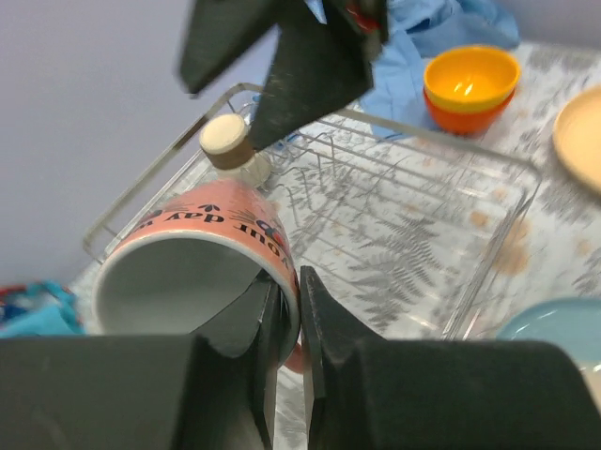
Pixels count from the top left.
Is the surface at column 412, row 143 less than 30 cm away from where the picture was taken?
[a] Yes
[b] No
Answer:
[b] No
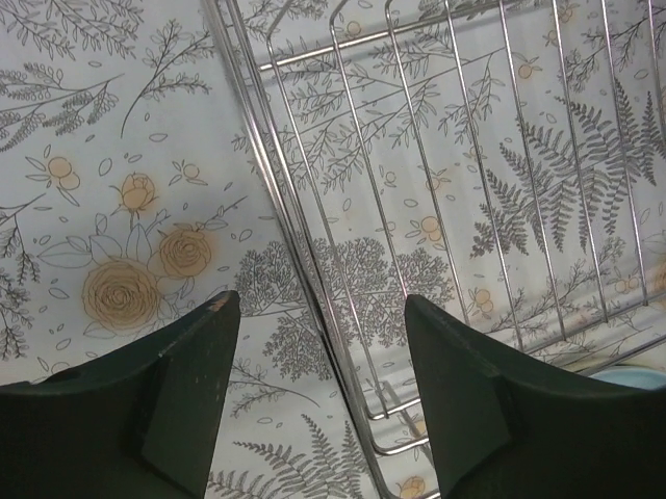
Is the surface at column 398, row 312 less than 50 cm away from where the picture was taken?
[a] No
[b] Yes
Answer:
[b] Yes
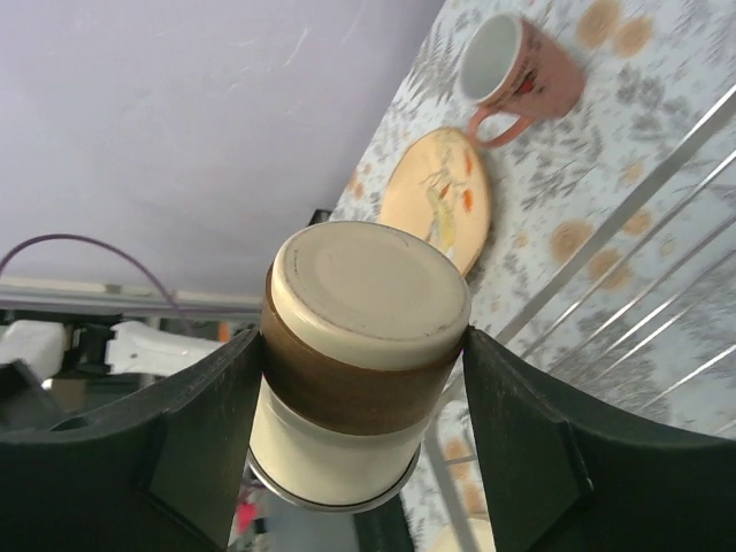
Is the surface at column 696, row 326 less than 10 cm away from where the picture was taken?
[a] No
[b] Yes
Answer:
[a] No
